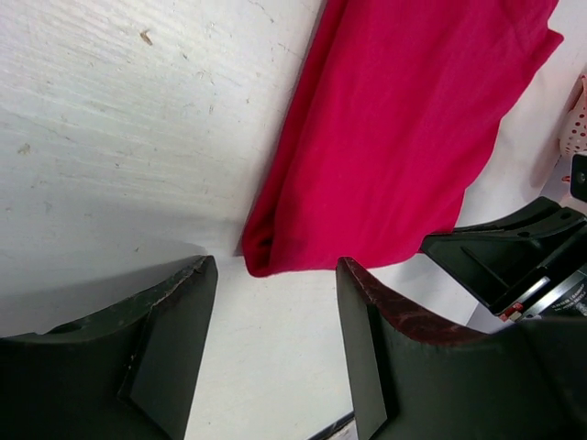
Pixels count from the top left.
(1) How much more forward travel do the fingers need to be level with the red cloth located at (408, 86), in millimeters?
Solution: 85 mm in the pointing direction.
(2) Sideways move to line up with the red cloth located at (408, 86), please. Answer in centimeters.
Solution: 6.6 cm right, approximately.
